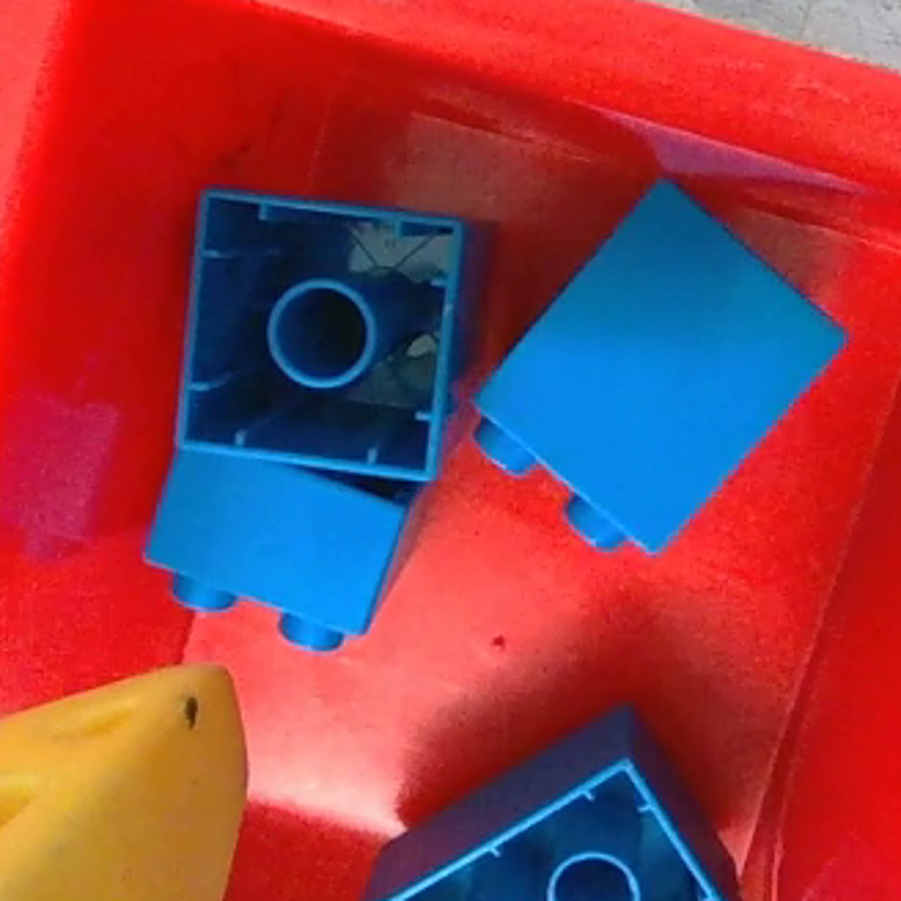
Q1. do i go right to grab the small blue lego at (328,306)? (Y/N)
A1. N

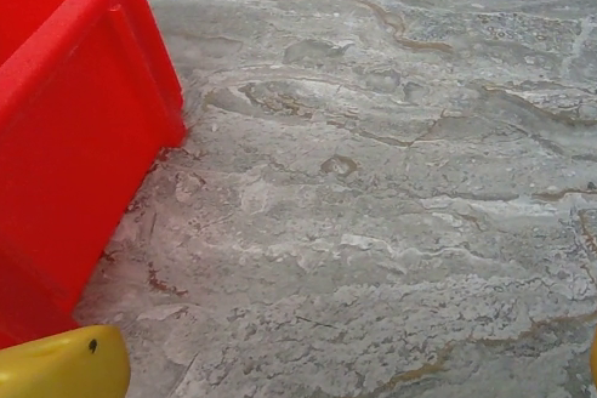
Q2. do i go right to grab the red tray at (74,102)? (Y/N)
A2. N

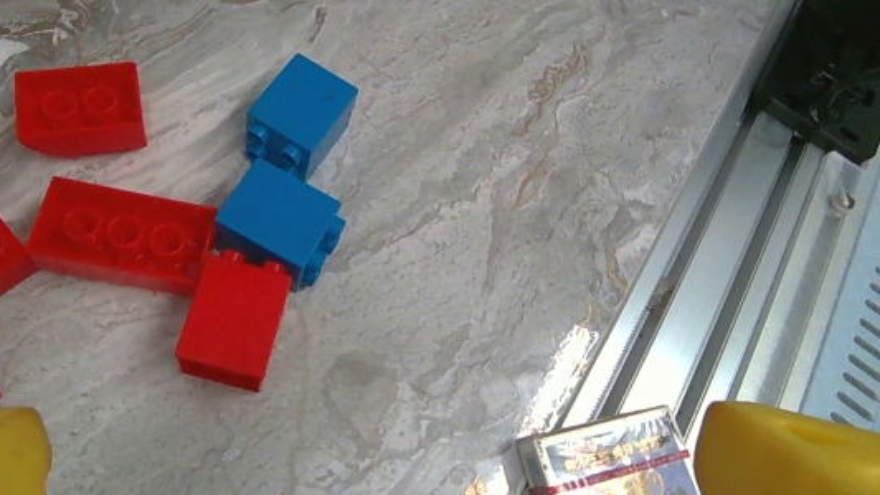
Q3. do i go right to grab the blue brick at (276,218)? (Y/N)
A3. N

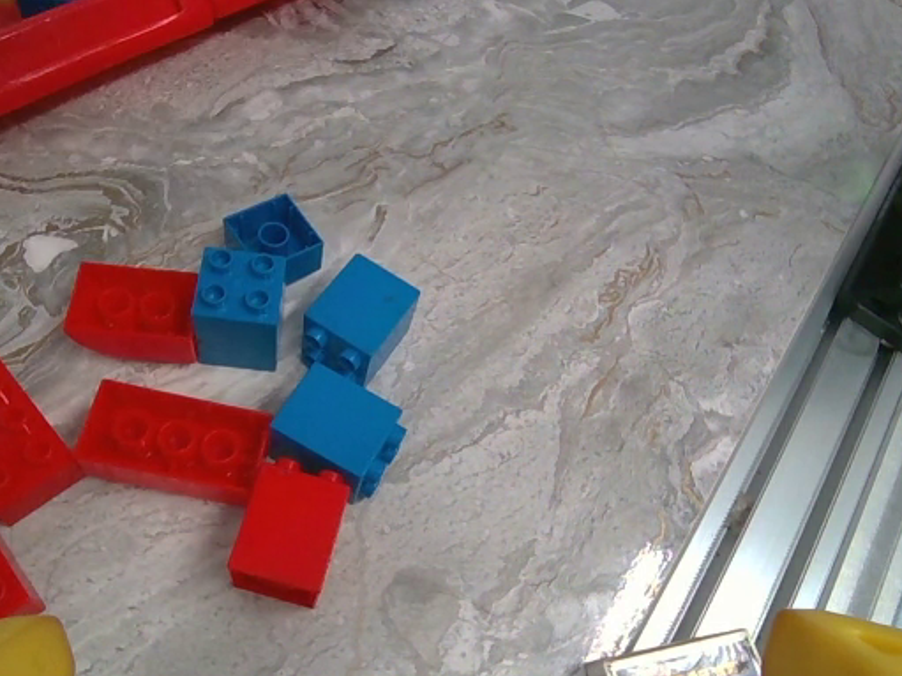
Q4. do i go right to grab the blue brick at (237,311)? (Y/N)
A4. N

